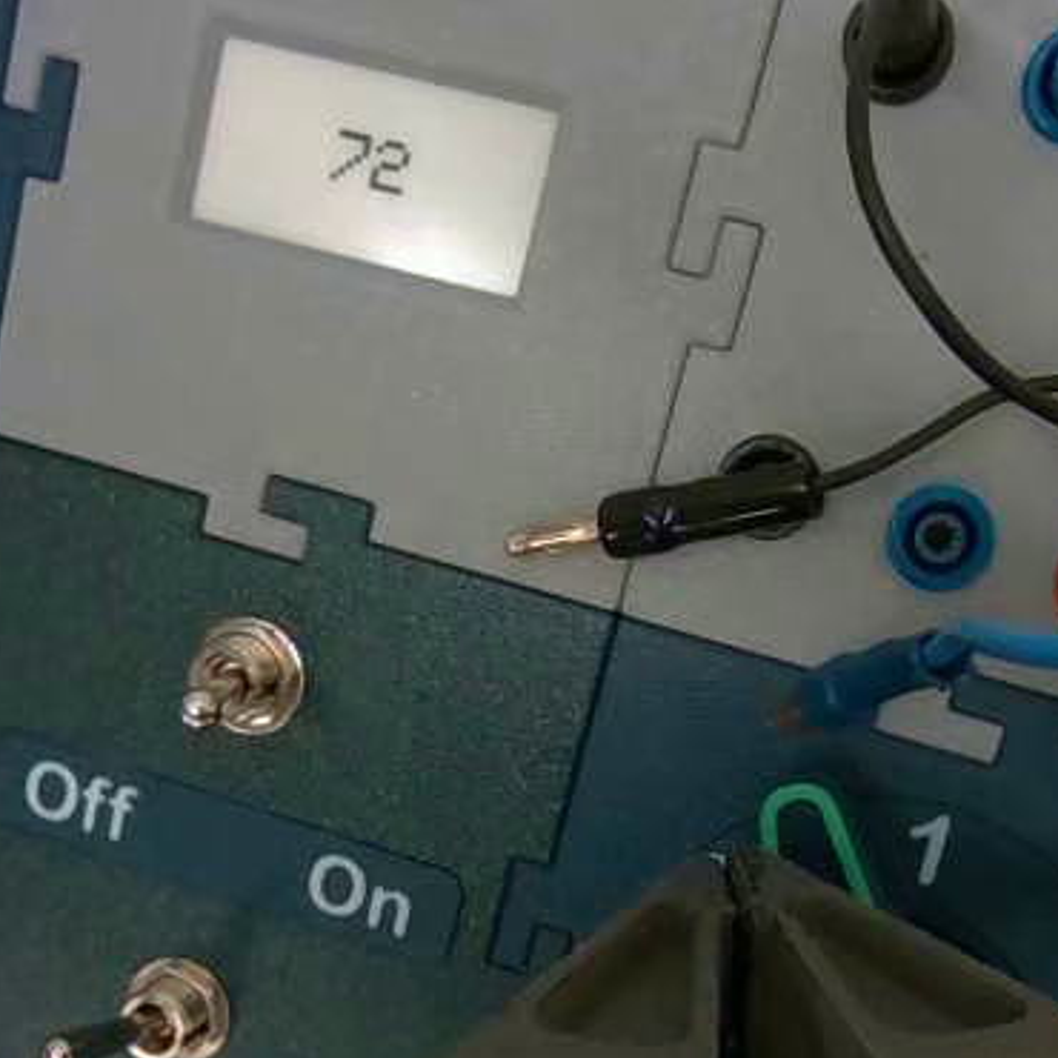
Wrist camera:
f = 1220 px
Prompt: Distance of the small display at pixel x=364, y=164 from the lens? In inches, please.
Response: about 6.5 inches

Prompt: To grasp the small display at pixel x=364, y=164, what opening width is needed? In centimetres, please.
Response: about 2.4 centimetres

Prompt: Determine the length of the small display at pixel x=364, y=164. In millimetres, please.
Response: about 48 millimetres

